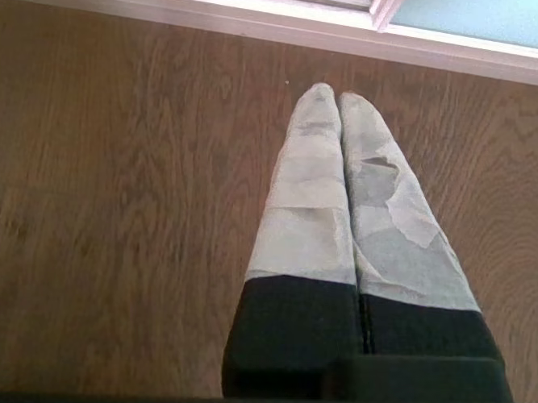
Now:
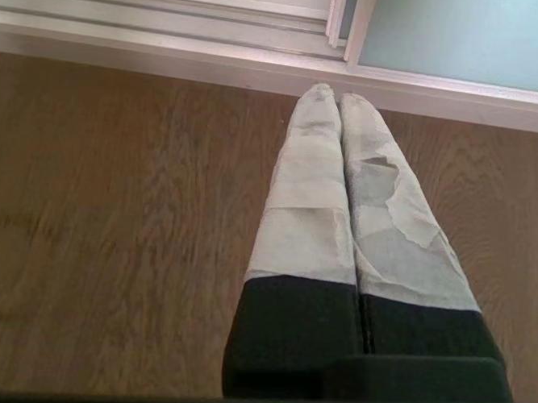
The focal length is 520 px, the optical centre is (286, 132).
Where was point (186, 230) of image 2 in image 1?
[173, 223]
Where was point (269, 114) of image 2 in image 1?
[271, 73]
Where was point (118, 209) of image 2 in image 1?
[91, 199]
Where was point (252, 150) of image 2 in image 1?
[251, 121]
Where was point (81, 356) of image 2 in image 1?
[63, 366]
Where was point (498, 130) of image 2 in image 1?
out of view
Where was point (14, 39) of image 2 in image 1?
out of view
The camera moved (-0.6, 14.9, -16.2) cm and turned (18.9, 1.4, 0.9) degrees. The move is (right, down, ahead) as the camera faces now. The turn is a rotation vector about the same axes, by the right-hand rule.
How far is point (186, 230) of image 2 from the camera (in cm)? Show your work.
In image 1: (173, 223)
Lens distortion: small
Without the rotation = (173, 223) rotated by (-18.9, -1.4, -0.9) degrees = (148, 422)
Parallax in y = 422 - 230 = 192 px
Pixels from centre = 422 - 132 = 290 px
Depth = (focal length × move down - pixels from centre × move ahead) / parallax = (520 × 14.9 - 290 × (-16.2)) / 192 = (7748 - (-4698)) / 192 = 12446 / 192 = 64.8 cm
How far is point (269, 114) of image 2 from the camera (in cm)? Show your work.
In image 1: (271, 73)
Lens distortion: small
Without the rotation = (271, 73) rotated by (-18.9, -1.4, -0.9) degrees = (258, 247)
Parallax in y = 247 - 114 = 133 px
Pixels from centre = 247 - 132 = 115 px
Depth = (focal length × move down - pixels from centre × move ahead) / parallax = (520 × 14.9 - 115 × (-16.2)) / 133 = (7748 - (-1863)) / 133 = 9611 / 133 = 72.3 cm
